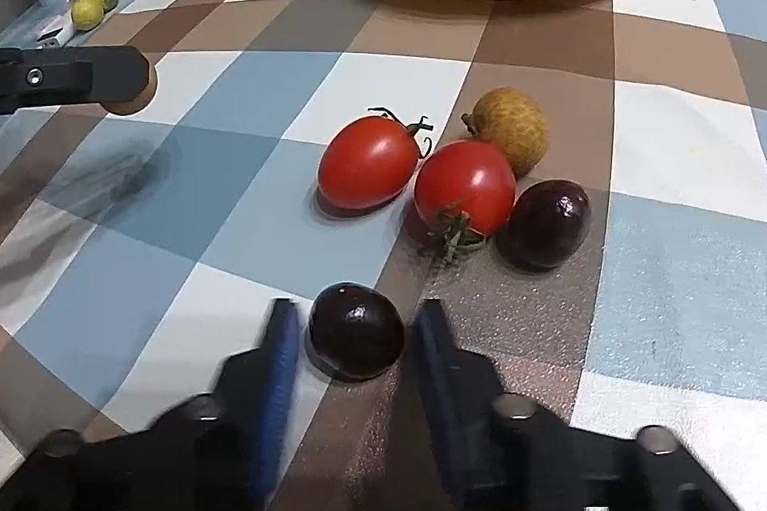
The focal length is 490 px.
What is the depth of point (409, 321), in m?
0.13
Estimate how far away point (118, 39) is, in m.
0.33
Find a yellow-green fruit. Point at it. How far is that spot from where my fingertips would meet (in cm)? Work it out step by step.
Where the fingertips would meet: pixel (359, 331), depth: about 12.9 cm
Yellow-green fruit: pixel (506, 117), depth: about 14.3 cm
Ahead = object depth - fingertip depth = 14.3 - 12.9 = 1.4 cm
Right of the fingertips: about 4.5 cm
Down from the fingertips: about -6.1 cm
Total distance = sqrt(ahead^2 + right^2 + down^2) = sqrt(1.4^2 + 4.5^2 + (-6.1)^2) = 7.7 cm
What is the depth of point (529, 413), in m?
0.07
